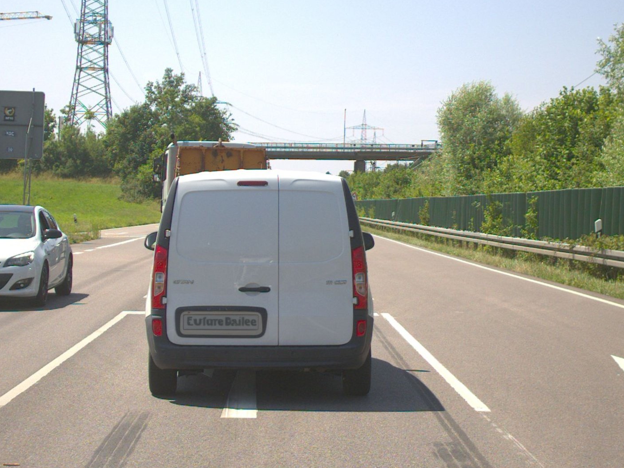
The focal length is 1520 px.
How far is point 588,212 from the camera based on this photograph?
34.0 m

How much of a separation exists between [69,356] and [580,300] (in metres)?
11.9

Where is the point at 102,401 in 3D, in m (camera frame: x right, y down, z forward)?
(-1.60, 1.27, 11.63)

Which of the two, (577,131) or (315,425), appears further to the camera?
(577,131)

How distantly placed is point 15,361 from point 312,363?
14.0ft

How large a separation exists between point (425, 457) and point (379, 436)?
844 millimetres

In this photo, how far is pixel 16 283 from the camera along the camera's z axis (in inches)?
882

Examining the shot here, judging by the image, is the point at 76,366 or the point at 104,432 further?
the point at 76,366

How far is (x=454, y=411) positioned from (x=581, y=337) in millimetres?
6858

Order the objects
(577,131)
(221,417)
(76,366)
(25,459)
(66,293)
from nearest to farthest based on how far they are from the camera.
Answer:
(25,459)
(221,417)
(76,366)
(66,293)
(577,131)

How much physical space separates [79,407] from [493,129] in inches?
2385

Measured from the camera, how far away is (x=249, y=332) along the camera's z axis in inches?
446

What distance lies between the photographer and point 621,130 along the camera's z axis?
45487 mm

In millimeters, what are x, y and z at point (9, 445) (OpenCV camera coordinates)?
(-1874, 1304, 9399)

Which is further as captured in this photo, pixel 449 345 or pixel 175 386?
pixel 449 345

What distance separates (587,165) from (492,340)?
29091 mm

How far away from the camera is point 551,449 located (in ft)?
31.6

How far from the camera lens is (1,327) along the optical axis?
722 inches

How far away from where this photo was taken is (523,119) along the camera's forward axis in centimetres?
7256

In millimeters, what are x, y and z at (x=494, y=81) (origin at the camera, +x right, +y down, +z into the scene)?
(8648, -7184, 72506)

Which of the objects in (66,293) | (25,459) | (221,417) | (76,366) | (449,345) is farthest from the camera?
(66,293)

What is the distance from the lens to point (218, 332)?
37.2ft

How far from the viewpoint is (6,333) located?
17517 mm
